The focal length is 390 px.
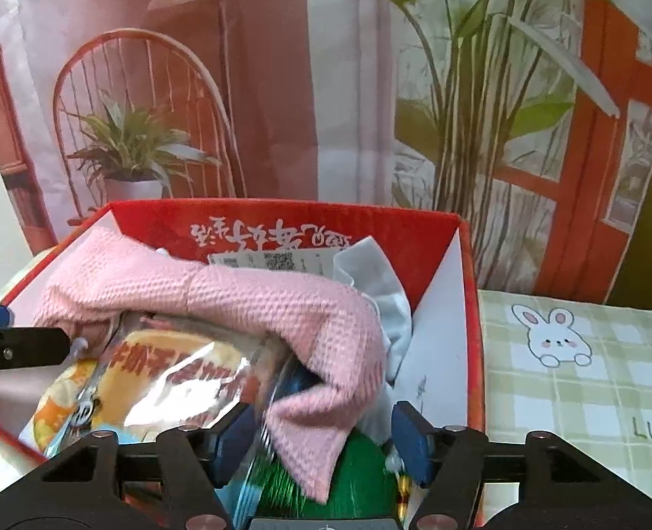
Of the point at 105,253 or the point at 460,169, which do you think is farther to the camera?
the point at 460,169

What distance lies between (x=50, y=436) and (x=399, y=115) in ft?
1.39

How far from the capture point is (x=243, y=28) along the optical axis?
397 millimetres

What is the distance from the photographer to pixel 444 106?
377mm

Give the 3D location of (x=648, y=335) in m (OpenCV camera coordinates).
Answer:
(0.358, 0.063, 0.321)

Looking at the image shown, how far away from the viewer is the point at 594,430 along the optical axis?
237mm

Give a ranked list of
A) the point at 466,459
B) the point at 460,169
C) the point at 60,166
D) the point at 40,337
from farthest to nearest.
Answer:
the point at 60,166, the point at 460,169, the point at 40,337, the point at 466,459

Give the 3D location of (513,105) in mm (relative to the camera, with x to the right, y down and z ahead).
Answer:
(189, -169, 347)

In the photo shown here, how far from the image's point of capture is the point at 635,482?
18.9 cm

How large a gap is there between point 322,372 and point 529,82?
347mm

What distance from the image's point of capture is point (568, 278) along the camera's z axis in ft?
1.35

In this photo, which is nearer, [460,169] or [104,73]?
[460,169]

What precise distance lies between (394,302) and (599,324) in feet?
0.84

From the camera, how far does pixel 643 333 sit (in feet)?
1.07

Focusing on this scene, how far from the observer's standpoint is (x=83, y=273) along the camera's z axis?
22.4cm

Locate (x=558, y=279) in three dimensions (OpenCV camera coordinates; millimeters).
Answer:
(281, 10, 417)

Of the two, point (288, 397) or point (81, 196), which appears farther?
point (81, 196)

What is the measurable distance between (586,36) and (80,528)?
0.46 meters

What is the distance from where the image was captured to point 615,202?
348 millimetres

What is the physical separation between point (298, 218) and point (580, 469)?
0.805 feet

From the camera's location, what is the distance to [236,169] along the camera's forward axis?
516mm

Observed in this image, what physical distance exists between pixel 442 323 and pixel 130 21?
555 mm

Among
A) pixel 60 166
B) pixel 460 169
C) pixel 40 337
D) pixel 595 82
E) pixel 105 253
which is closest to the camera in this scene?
pixel 40 337
